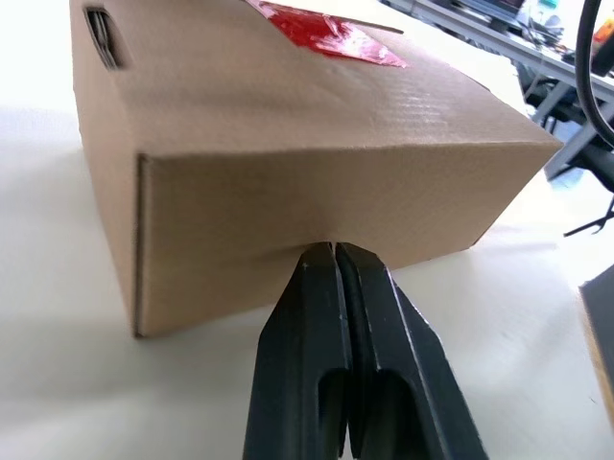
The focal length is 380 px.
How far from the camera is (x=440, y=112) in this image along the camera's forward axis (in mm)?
114

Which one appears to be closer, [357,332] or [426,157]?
[357,332]

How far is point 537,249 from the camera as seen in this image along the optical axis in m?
0.182

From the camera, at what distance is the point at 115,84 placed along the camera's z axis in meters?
0.075

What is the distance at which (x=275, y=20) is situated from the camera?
139 millimetres

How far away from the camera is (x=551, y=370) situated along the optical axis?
13.2cm

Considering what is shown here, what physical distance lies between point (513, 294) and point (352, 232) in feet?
0.304

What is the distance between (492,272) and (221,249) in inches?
4.90

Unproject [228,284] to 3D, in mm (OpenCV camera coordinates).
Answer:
(-19, 13, 91)

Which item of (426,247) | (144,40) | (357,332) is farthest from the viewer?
(426,247)

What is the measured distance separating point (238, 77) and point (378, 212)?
49 millimetres

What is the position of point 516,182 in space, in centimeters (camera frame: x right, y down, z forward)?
(7.6, -1.8, 13.5)

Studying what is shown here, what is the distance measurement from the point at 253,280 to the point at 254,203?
27mm

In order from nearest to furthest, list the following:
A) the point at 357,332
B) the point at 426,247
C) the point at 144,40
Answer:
the point at 357,332, the point at 144,40, the point at 426,247

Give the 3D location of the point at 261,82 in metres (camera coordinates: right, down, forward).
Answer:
(-0.011, -0.037, 0.093)

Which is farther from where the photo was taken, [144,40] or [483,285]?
[483,285]

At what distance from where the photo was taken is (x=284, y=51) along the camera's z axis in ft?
0.380

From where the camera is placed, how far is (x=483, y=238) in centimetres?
17.4

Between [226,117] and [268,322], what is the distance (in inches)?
1.58

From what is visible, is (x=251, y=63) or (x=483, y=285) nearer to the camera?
(x=251, y=63)

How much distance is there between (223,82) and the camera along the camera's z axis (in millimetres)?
87

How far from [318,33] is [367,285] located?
112 mm

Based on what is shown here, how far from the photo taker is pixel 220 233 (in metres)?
0.076
